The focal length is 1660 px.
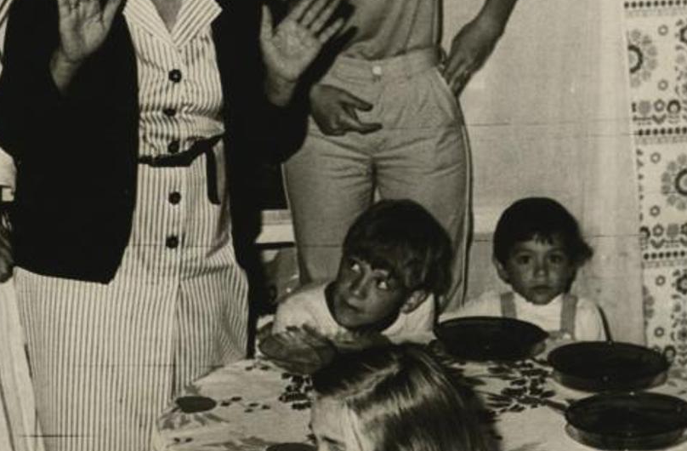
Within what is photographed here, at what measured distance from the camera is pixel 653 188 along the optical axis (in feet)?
11.4

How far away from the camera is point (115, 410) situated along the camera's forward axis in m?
3.35

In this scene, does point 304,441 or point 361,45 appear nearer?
point 304,441

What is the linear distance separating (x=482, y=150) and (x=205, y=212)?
0.58m

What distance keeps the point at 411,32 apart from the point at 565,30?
313 mm

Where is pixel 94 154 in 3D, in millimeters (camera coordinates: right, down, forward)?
(-494, -141, 3290)

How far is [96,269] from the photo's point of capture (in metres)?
3.35

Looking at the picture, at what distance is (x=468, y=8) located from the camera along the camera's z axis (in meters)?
3.35

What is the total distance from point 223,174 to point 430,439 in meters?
0.93

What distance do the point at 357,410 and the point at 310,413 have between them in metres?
0.33

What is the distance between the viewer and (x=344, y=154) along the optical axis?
133 inches

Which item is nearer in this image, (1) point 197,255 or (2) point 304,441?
(2) point 304,441

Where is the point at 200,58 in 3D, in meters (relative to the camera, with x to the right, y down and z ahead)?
(-0.29, -0.33, 3.31)

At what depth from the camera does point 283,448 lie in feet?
9.23

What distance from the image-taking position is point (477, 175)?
11.2 ft

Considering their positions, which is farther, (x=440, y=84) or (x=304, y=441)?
(x=440, y=84)

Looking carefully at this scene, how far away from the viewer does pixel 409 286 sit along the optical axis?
132 inches

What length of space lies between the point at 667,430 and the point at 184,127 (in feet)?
3.78

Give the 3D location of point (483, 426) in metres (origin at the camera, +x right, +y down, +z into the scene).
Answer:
(0.24, 0.35, 2.86)

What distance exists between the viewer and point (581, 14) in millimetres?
3363

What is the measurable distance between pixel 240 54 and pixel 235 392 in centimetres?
71
